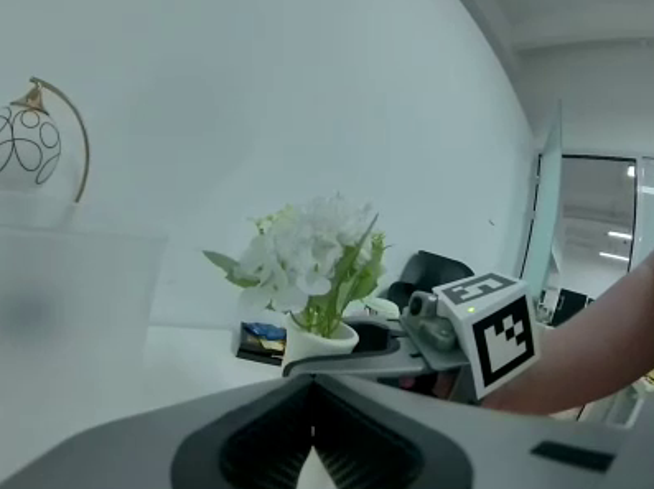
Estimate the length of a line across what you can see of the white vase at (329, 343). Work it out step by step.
Actual size ≈ 4.9 cm
Edges: (287, 340), (354, 346)
Size in pixels = √((354 - 287)² + (346 - 340)²) = 67 px
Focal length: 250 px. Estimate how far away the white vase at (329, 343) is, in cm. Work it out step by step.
Depth = focal length × actual size / size in pixels = 250 × 4.9 / 67 = 18.3 cm
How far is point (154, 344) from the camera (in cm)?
41.8
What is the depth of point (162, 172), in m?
0.439
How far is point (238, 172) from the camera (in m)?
0.519
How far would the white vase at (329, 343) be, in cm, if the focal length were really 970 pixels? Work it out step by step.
Depth = focal length × actual size / size in pixels = 970 × 4.9 / 67 = 70.9 cm
